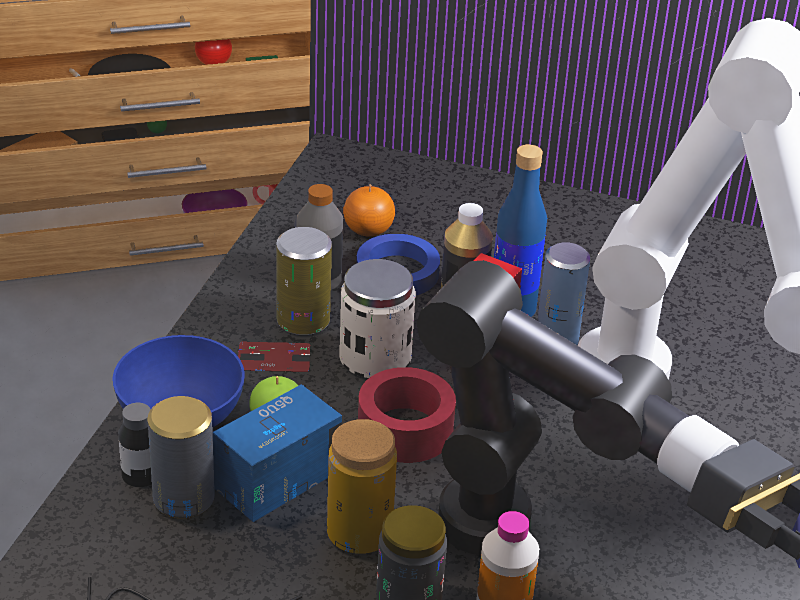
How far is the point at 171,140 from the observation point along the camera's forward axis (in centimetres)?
301.9

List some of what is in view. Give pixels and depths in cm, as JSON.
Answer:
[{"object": "jar", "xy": [360, 484], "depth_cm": 161.1}]

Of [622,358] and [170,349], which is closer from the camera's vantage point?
[622,358]

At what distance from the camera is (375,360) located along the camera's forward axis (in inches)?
74.08

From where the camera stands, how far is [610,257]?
70.46 inches

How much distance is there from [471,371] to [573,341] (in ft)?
1.333

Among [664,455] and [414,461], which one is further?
[414,461]

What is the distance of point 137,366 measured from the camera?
184.7 cm

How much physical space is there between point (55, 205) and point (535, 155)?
1558 millimetres

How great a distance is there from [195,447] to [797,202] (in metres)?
0.663

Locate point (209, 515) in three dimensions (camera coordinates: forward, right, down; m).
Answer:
(1.714, -0.204, 0.230)

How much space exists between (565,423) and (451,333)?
0.365 m

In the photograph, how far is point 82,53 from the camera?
3.184m

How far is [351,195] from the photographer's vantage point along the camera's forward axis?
6.957ft

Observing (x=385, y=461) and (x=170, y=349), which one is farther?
(x=170, y=349)

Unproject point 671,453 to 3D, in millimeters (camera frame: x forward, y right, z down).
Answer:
(1557, 264, 149)

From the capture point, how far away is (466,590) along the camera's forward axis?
1.645 m

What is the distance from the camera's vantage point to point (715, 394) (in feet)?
6.274
